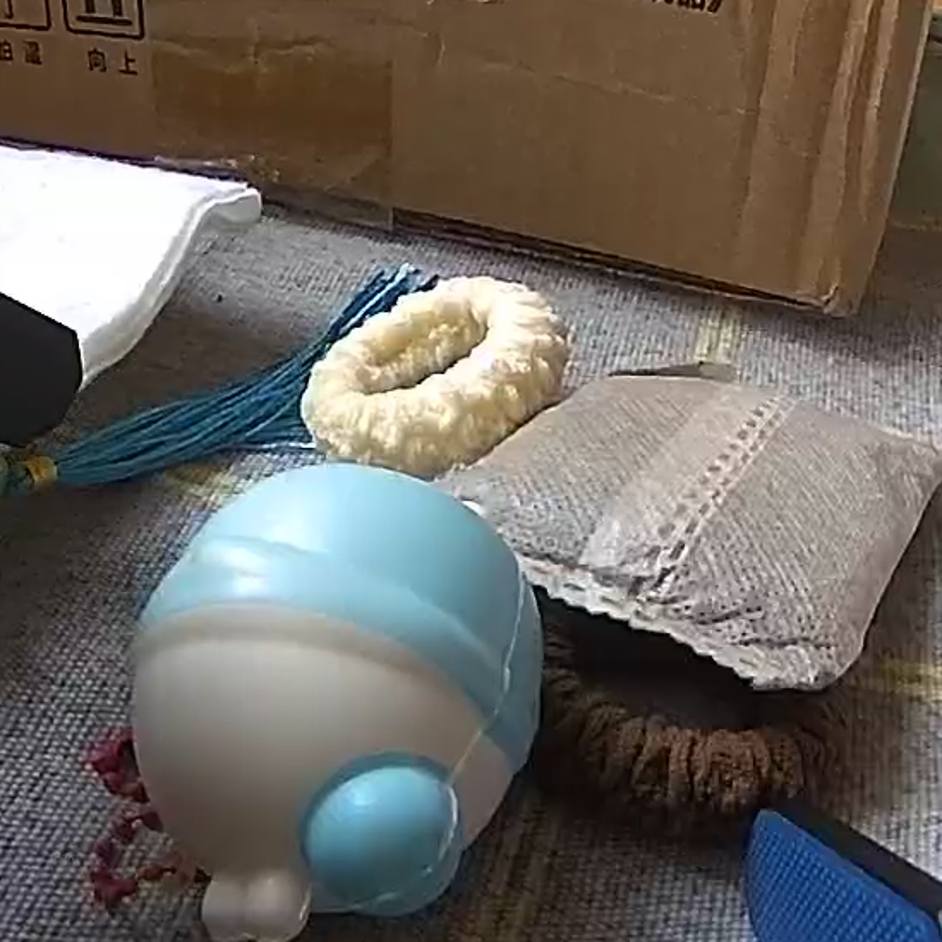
<question>A lid slides in horizontally and hides the grey pouch at [721, 517] only after hiding the round blue-and-white toy at [340, 649]. From which side of the image does it enter: left or right?
1. right 2. left</question>
<answer>2. left</answer>
<question>After rotating this photo by 360 degrees, is the grey pouch at [721, 517] to the left or right of the round blue-and-white toy at [340, 649]?
1. right 2. left</question>
<answer>1. right</answer>
